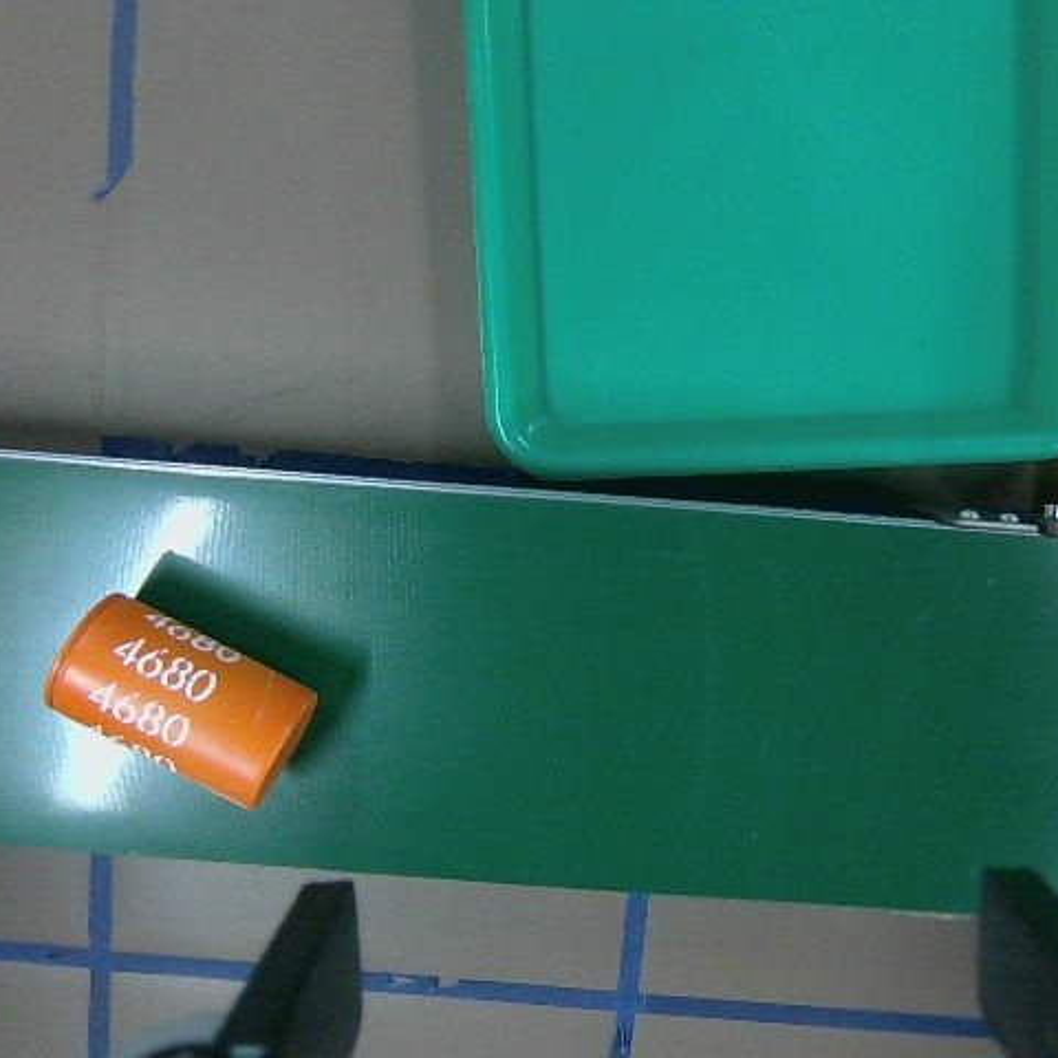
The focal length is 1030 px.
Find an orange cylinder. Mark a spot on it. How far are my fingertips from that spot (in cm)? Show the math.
Where the fingertips would meet: at (661, 898), depth ≈ 16.0 cm
Orange cylinder: at (144, 677), depth ≈ 35.8 cm
Forward = object depth − fingertip depth = 35.8 − 16.0 = 19.8 cm
Right of the fingertips ≈ -16.6 cm
Down from the fingertips ≈ -0.6 cm
Total distance = √(forward² + right² + down²) = √(19.8² + (-16.6)² + (-0.6)²) = 25.8 cm
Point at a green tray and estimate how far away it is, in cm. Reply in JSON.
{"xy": [794, 232], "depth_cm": 42.2}
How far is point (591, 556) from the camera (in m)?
0.38
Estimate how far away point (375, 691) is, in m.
0.39
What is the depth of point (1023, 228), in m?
0.42
